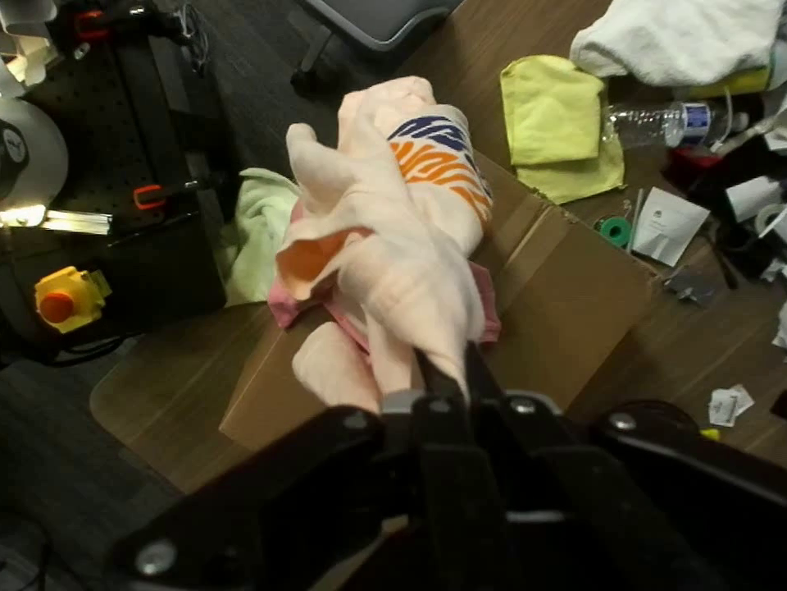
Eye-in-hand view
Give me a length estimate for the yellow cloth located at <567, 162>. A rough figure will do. 9 in.
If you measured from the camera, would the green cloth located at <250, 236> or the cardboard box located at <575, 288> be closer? The cardboard box.
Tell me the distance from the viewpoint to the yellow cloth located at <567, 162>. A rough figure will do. 36 in.
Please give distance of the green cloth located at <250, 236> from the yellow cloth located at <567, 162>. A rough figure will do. 20 in.
